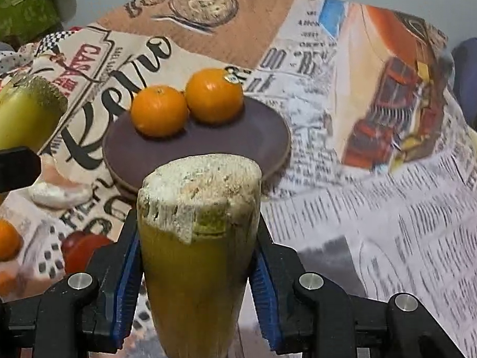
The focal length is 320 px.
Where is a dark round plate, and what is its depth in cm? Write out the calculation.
Position in the image: (254, 136)
Endpoints: (103, 153), (291, 136)
Apparent span = √((291 − 103)² + (153 − 136)²) = 189 px
Real span ≈ 19.0 cm
Distance = focal length × real span / apparent span = 320 × 19.0 / 189 = 32.2 cm
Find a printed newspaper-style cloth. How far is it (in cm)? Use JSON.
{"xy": [384, 214], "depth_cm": 24.3}
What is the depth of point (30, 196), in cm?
29.6
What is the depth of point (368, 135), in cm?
31.5
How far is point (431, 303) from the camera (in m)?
0.178
